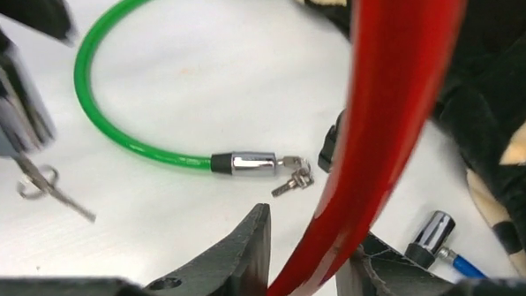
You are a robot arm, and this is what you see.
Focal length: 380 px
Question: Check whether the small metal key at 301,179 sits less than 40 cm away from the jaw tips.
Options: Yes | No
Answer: Yes

